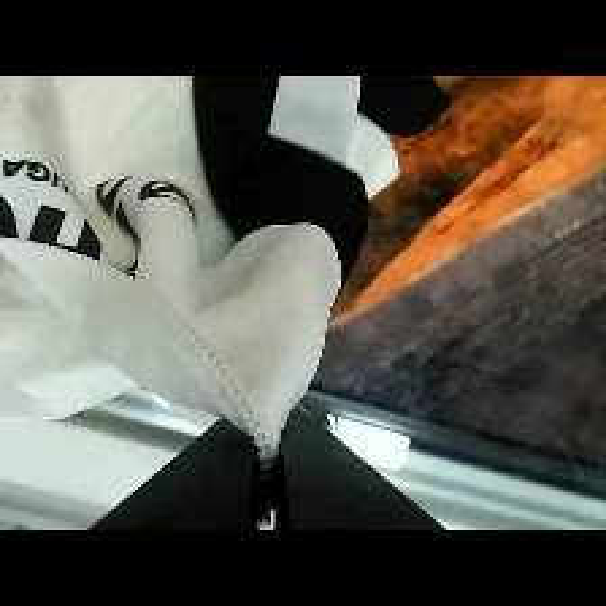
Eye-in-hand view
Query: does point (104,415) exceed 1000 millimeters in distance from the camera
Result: No.
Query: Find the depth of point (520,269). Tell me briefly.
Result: The camera is separated from point (520,269) by 403 millimeters.
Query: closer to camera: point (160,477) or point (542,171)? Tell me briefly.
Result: For point (160,477) versus point (542,171), closer to the camera is point (160,477).
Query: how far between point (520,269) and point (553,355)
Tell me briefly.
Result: Measured point to point, point (520,269) and point (553,355) are 69 millimeters apart.
